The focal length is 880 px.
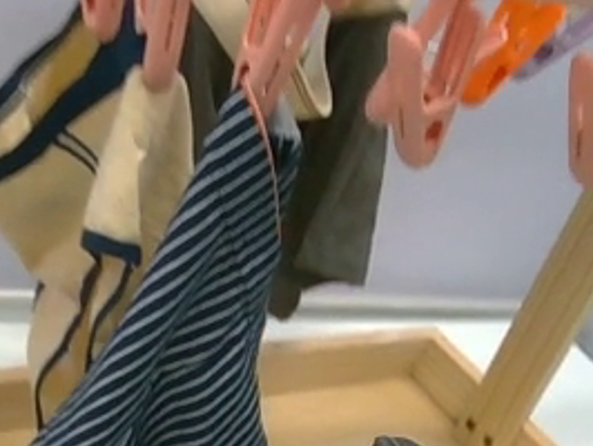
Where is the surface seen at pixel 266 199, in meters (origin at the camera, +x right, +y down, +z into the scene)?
(-0.012, -0.008, 0.341)

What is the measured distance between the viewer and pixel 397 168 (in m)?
0.88

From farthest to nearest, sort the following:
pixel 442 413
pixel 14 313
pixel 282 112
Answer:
1. pixel 442 413
2. pixel 14 313
3. pixel 282 112

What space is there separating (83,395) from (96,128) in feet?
0.38

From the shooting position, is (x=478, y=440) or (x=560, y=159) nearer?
(x=478, y=440)

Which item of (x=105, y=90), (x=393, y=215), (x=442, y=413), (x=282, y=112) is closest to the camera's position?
(x=282, y=112)

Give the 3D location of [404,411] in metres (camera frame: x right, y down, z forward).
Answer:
(0.096, 0.167, 0.777)

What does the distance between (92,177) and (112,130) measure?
0.04 meters

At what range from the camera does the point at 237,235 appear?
1.126 ft

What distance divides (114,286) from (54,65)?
103mm

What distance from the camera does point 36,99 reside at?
39.9 centimetres

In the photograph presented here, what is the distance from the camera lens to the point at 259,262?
0.35 m

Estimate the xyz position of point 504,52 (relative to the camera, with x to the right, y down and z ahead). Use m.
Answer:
(0.083, -0.068, 0.382)

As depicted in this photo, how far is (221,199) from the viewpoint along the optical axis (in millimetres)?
333

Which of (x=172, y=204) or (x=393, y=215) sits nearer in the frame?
(x=172, y=204)

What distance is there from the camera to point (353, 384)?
785 mm

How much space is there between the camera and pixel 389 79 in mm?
321

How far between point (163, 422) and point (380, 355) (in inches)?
17.49

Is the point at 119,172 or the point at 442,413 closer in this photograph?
the point at 119,172

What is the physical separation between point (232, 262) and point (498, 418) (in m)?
0.45

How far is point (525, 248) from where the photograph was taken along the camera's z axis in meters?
1.04

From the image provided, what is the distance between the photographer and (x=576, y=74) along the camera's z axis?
0.33 m

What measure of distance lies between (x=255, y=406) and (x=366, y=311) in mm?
563
